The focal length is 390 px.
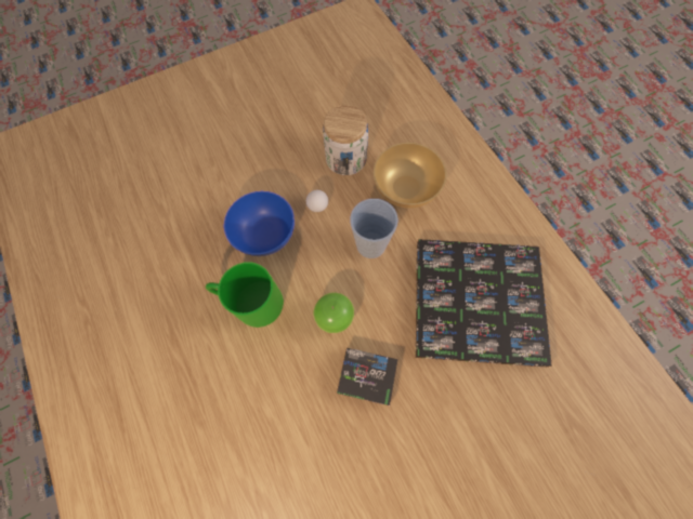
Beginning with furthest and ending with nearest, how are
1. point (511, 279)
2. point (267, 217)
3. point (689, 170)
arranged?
point (689, 170)
point (267, 217)
point (511, 279)

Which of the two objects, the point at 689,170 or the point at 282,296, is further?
the point at 689,170

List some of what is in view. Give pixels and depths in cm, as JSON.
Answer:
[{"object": "mug", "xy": [249, 294], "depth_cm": 72.2}, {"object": "ball", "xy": [316, 201], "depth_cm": 74.7}, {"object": "bowl", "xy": [409, 174], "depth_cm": 80.5}]

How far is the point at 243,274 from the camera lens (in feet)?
2.21

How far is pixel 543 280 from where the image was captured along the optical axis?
70.3 centimetres

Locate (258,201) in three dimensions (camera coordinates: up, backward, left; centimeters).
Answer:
(11.2, -75.9, 17.1)

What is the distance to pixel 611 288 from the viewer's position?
1465mm

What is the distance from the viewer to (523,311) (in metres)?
0.68

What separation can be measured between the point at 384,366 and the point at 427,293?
5.85 inches

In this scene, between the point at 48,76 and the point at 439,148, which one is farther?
the point at 48,76

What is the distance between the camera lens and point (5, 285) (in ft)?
4.95

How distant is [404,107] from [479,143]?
0.18m

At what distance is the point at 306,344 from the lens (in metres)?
0.69

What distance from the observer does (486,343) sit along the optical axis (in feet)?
2.18

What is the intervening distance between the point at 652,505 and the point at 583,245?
44.04 inches

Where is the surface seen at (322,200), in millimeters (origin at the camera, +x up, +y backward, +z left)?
(113, -750, 47)

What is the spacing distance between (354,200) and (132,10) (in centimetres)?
204.0

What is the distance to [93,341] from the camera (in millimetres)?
701
